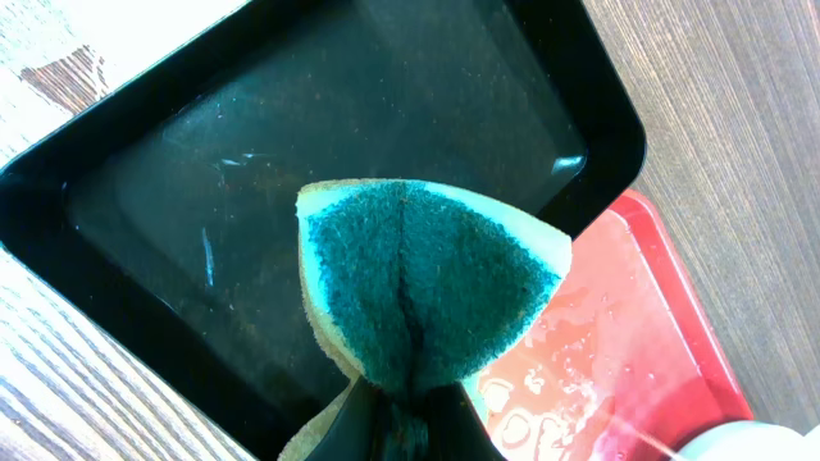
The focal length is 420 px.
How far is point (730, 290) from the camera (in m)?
0.35
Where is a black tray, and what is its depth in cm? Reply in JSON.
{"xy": [192, 153], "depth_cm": 19.9}
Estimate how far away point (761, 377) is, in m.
0.38
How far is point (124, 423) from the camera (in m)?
0.20
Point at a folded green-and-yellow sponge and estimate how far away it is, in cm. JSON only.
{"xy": [423, 277], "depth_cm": 8.4}
